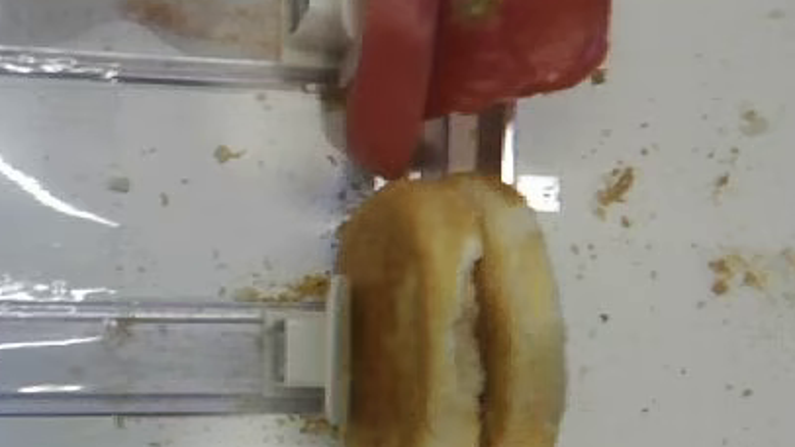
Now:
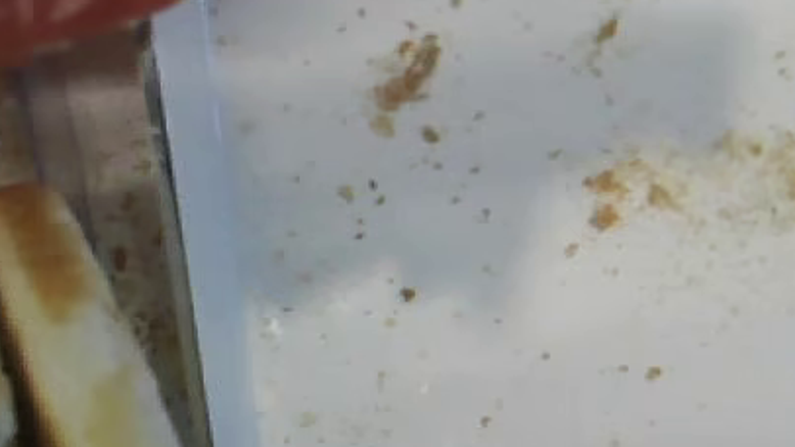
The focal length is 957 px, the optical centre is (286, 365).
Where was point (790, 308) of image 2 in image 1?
out of view
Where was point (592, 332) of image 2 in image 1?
[711, 359]
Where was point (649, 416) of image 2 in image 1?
[744, 423]
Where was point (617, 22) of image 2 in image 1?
[728, 177]
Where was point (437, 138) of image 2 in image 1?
[629, 225]
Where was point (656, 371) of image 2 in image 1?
[749, 392]
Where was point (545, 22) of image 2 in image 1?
[690, 171]
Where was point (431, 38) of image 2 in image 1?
[630, 169]
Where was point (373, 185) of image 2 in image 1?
[590, 247]
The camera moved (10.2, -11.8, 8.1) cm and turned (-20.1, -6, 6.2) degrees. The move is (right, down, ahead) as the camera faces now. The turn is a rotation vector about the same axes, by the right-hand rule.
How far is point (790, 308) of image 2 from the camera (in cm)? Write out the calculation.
Match in image 1: out of view, so can't triangulate
Depth by eye ≈ 19.9 cm
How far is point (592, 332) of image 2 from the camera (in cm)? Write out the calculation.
Match in image 1: (711, 359)
Lens distortion: small
Without the rotation = (711, 359) rotated by (20.1, 6, -6.2) degrees = (855, -63)
Parallax in y = -63 − 332 = -395 px
Pixels from centre = -63 − 365 = -428 px
Depth = (focal length × move down − pixels from centre × move ahead) ÷ parallax = (957 × (-11.8) − (-428) × 8.1) ÷ (-395) = (-11292.6 − (-3466.8)) ÷ (-395) = -7825.8 ÷ (-395) = 19.8 cm
